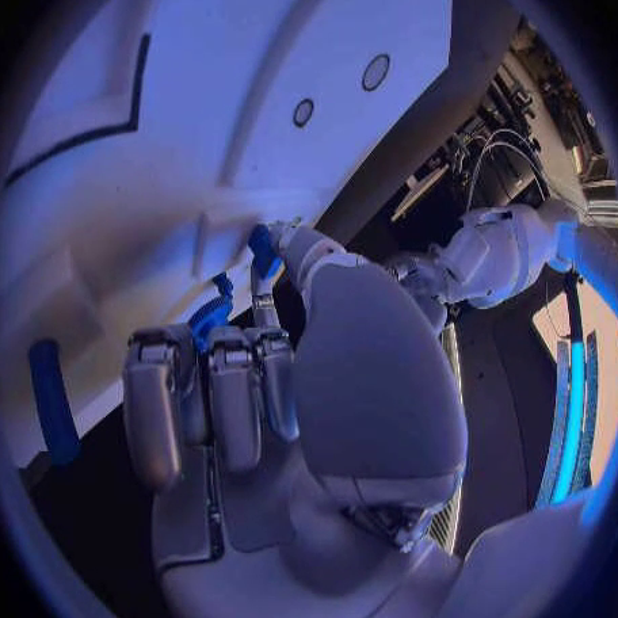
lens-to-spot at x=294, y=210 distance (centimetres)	14.9
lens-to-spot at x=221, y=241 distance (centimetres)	10.6
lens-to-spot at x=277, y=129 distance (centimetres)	6.7
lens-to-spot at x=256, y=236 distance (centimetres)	12.3
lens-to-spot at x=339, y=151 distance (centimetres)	11.8
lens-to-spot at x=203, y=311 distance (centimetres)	16.4
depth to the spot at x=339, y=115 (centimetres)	8.4
